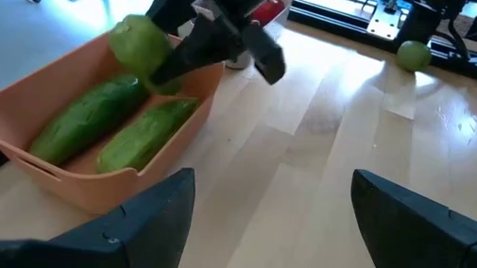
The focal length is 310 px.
- tool tip to the orange basket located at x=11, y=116 along axis: 16.1 cm
- side shift to align with the orange basket: Left 22.0 cm
